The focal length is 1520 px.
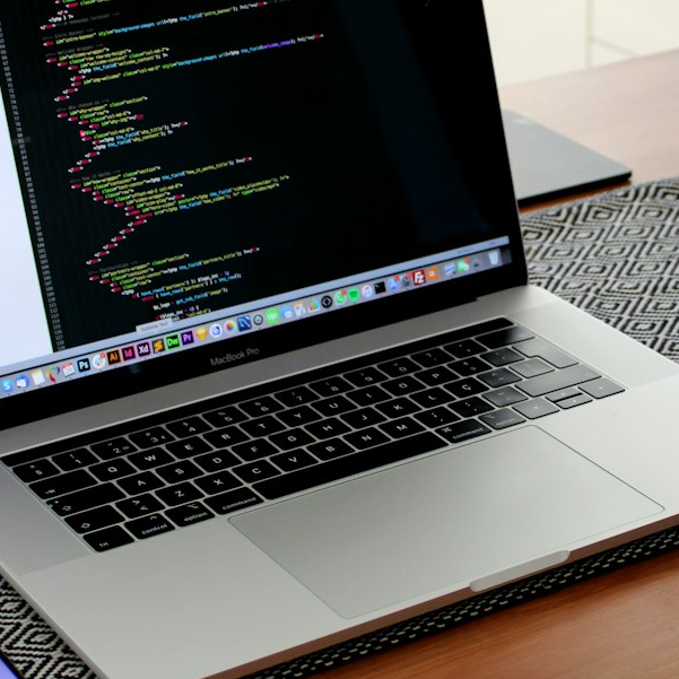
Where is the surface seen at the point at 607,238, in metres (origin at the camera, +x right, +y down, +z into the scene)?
(0.18, -0.07, 1.04)

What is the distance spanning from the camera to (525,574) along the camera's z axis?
707 mm

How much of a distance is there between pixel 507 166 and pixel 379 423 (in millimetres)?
208

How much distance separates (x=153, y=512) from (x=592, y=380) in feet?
0.85

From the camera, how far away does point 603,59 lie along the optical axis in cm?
234

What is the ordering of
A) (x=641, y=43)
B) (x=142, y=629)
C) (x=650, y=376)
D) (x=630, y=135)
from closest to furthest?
(x=142, y=629)
(x=650, y=376)
(x=630, y=135)
(x=641, y=43)

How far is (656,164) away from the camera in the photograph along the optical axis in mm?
1168

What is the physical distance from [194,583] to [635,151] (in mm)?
638

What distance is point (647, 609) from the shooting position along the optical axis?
703 millimetres

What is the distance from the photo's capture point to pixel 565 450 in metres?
0.78

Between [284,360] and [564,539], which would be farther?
[284,360]

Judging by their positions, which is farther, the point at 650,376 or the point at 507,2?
the point at 507,2

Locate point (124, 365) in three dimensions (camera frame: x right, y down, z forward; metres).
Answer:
(-0.12, 0.01, 0.83)

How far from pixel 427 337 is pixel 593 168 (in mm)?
326

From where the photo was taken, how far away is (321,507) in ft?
2.43

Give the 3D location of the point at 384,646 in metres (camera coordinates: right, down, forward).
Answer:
(0.02, 0.13, 0.67)

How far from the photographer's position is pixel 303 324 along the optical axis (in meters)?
0.87

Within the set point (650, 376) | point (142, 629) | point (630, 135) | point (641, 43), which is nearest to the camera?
point (142, 629)

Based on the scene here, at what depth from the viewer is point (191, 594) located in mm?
681

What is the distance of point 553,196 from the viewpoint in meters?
1.12

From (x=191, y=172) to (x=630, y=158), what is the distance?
1.53ft

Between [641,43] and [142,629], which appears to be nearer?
[142,629]

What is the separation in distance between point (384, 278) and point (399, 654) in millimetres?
278
